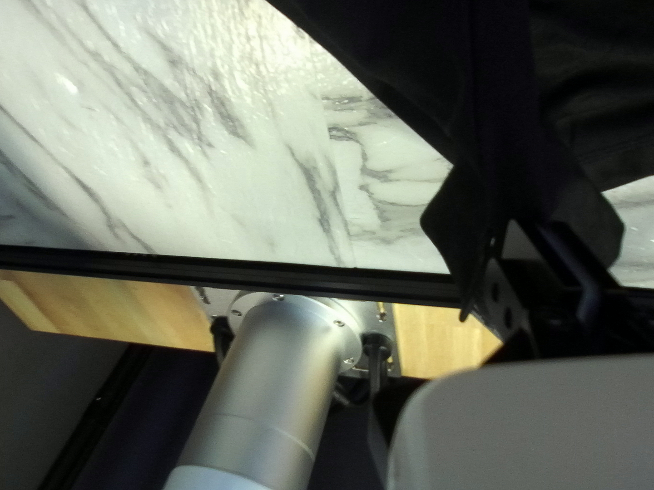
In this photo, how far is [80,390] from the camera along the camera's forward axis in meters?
0.748

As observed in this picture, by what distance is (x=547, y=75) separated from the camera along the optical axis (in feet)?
0.746

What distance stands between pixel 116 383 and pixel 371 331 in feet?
1.829

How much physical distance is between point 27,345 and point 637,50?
0.730 m

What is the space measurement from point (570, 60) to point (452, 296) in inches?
7.05

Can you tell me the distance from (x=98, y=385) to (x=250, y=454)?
0.561m

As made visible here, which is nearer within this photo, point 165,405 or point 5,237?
point 5,237

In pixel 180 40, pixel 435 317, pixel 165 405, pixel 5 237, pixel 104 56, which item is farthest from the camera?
pixel 165 405

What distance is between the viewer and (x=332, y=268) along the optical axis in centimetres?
38.3

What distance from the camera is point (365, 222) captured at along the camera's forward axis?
0.339 meters

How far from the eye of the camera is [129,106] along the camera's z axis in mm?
320

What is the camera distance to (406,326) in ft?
1.374

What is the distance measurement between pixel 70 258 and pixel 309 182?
0.264m

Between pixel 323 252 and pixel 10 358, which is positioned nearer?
pixel 323 252

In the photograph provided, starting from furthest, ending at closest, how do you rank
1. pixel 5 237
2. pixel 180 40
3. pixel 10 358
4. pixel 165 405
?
pixel 165 405, pixel 10 358, pixel 5 237, pixel 180 40

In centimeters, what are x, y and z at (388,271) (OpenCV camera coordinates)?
(4.7, 2.0, 36.7)

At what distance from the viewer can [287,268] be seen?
15.60 inches

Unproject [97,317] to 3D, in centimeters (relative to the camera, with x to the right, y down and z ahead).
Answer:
(-25.7, 8.2, 55.4)

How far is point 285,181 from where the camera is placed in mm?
331

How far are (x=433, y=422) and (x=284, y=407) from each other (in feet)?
0.998

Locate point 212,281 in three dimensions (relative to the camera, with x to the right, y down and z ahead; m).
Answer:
(-0.096, 0.031, 0.415)

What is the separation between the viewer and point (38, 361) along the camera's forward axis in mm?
674

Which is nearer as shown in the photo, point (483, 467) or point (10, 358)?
point (483, 467)
